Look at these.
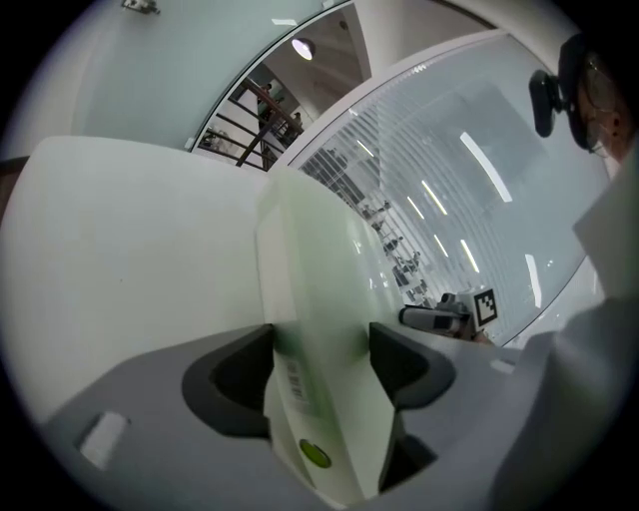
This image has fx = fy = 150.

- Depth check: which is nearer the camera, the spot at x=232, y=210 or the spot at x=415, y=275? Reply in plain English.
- Of the spot at x=232, y=210 and the spot at x=415, y=275, the lower depth value goes to the spot at x=232, y=210.
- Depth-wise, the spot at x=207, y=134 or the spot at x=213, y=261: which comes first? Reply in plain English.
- Comparing the spot at x=207, y=134 with the spot at x=213, y=261, the nearer to the camera is the spot at x=213, y=261.
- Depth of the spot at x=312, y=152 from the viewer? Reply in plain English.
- The camera sees the spot at x=312, y=152 at a depth of 47.0 cm.
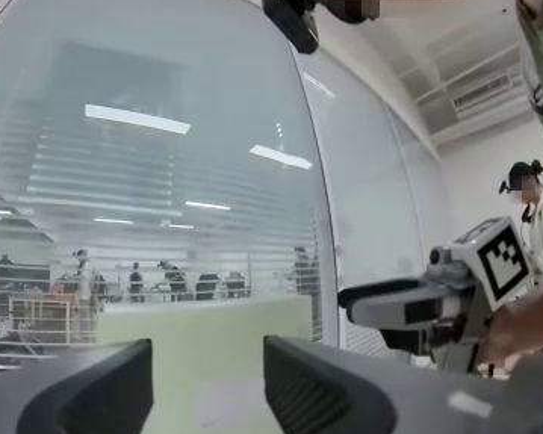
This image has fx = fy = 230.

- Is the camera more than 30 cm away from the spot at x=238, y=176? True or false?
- true
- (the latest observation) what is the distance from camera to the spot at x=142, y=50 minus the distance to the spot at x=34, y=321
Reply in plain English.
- The spot at x=142, y=50 is farther from the camera than the spot at x=34, y=321 by 24.8 cm.
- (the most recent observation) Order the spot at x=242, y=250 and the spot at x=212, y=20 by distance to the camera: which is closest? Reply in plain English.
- Between the spot at x=242, y=250 and the spot at x=212, y=20, the one closer to the camera is the spot at x=242, y=250.
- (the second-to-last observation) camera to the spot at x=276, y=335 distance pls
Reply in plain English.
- The spot at x=276, y=335 appears at a camera distance of 7.9 cm.
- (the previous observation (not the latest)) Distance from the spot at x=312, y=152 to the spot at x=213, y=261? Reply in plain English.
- The 3D distance between the spot at x=213, y=261 and the spot at x=312, y=152 comes to 50.3 cm.
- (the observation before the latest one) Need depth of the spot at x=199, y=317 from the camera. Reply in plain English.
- From the lens, the spot at x=199, y=317 is about 9.7 cm away.
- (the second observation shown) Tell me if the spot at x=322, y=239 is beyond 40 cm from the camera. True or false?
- true
